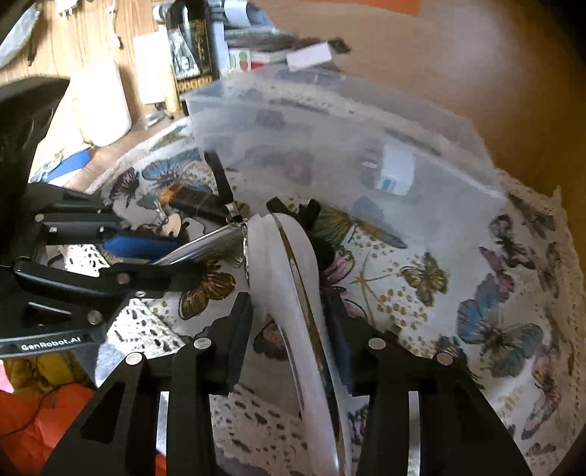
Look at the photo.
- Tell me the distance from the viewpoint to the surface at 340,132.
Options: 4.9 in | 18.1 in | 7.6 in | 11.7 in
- 4.9 in
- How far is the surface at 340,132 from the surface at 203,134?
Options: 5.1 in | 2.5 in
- 5.1 in
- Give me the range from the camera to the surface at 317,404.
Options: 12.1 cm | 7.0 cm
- 7.0 cm
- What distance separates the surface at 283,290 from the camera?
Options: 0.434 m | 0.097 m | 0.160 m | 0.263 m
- 0.097 m
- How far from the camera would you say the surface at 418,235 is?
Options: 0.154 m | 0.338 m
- 0.154 m
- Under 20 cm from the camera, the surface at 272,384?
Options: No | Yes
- Yes
